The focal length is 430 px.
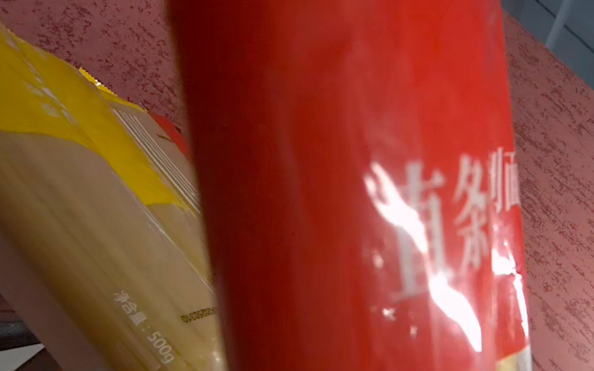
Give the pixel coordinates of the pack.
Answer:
[363,255]

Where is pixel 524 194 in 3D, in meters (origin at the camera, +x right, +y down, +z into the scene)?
(0.398, 0.011, 0.692)

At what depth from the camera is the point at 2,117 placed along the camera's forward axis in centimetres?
22.0

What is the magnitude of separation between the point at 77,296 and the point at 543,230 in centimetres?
69.6

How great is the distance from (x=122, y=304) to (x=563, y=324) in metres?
0.686

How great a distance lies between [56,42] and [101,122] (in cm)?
25.1

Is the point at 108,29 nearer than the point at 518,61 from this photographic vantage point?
Yes

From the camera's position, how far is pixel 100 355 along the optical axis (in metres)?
0.177

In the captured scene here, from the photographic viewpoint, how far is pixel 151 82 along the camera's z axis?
2.076 ft

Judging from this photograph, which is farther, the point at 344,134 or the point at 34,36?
the point at 34,36

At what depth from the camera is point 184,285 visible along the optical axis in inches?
8.30

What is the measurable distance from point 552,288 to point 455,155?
2.398 ft

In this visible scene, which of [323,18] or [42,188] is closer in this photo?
[323,18]

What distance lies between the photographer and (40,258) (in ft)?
0.616

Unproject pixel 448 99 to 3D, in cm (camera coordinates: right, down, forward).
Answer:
(1.9, -1.0, 5.2)

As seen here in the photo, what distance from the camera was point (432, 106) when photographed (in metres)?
0.051

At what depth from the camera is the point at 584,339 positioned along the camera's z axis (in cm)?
60.2

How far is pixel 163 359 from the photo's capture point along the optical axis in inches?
6.77
